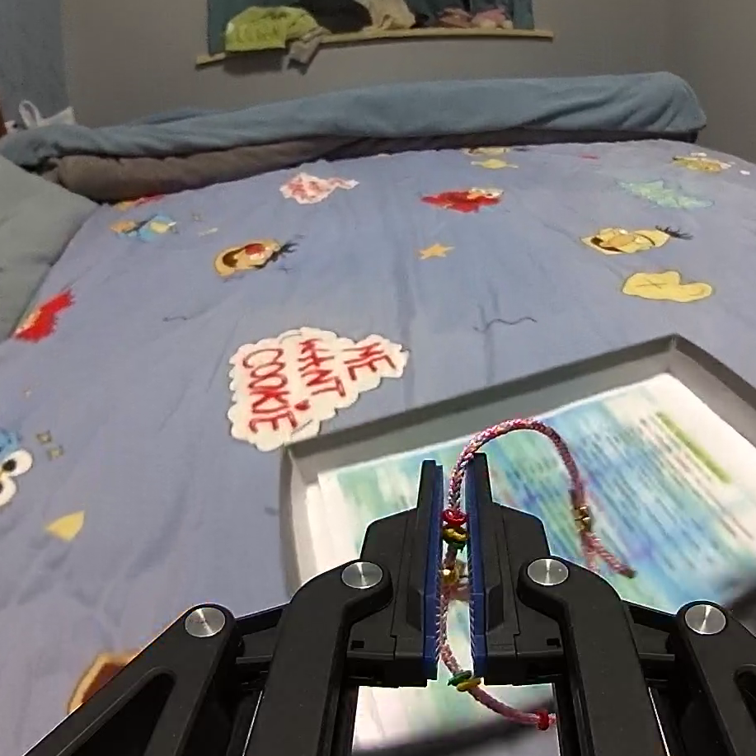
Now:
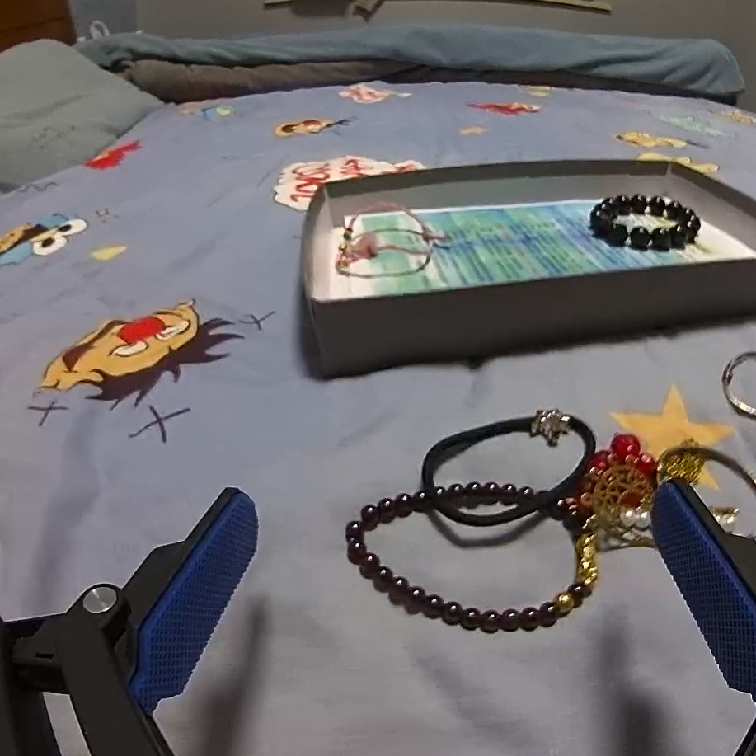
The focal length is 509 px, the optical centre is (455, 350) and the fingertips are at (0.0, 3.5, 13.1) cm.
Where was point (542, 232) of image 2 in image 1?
[545, 480]
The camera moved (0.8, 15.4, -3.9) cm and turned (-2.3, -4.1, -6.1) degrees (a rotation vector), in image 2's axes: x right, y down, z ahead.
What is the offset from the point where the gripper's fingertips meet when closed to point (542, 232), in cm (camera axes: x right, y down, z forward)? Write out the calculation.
Match in image 1: (545, 480)
Lens distortion: small
Corrected for the turn = (545, 480) rotated by (2.3, 4.1, 6.1) degrees = (569, 471)
Parallax in y = 471 - 232 = 239 px
Pixels from centre = 471 - 350 = 121 px
Depth = (focal length * move down - pixels from centre * move ahead) / parallax = (509 * 15.4 - 121 * (-3.9)) / 239 = (7838.6 - (-471.9)) / 239 = 8310.5 / 239 = 34.8 cm
Right of the camera ≈ 6.1 cm
Down from the camera ≈ -8.4 cm
From the fingertips = (right, down, depth) - fingertips = (6.1, -8.4, 34.8) - (0.0, 3.5, 13.1) = (6.1, -11.9, 21.7) cm
Is that point where the fingertips would close? no
